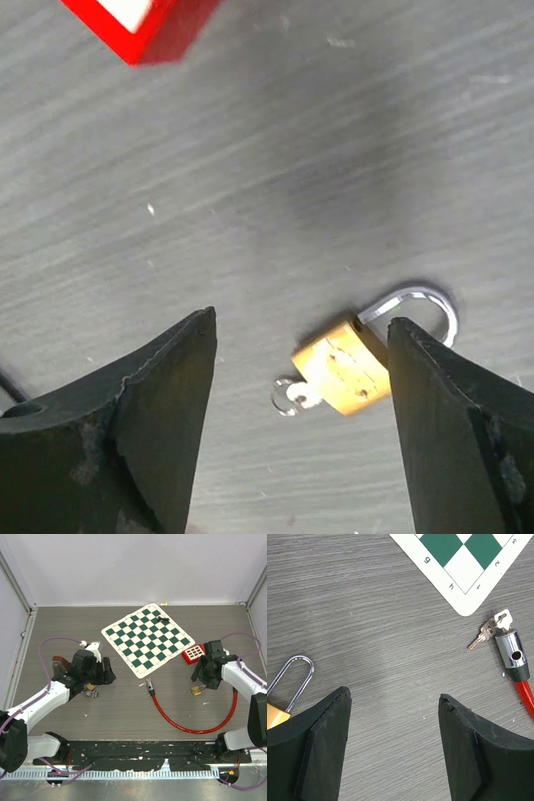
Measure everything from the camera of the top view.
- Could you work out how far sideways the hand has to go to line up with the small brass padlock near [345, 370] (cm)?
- 1.8 cm to the right to line up with the small brass padlock near [345, 370].
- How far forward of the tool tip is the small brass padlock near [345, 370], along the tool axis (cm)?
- Roughly 0.8 cm.
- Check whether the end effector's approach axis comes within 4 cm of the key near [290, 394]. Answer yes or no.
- no
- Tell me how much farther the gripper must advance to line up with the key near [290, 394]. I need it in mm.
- The key near [290, 394] is 12 mm ahead.
